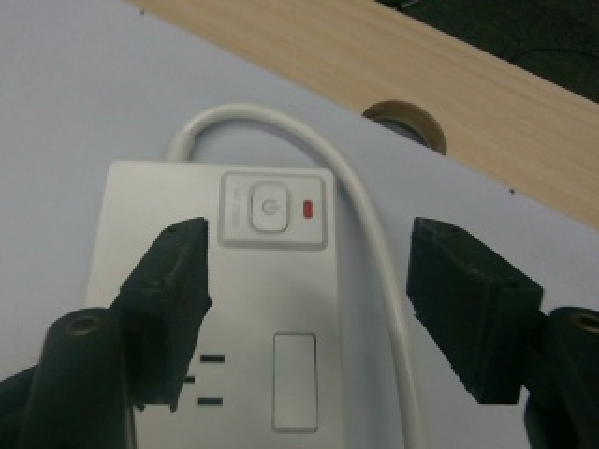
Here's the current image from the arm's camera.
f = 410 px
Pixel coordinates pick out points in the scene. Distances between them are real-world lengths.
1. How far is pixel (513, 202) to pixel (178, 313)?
approx. 0.16 m
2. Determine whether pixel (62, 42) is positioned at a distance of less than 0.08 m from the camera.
no
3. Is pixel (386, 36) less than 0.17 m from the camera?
no
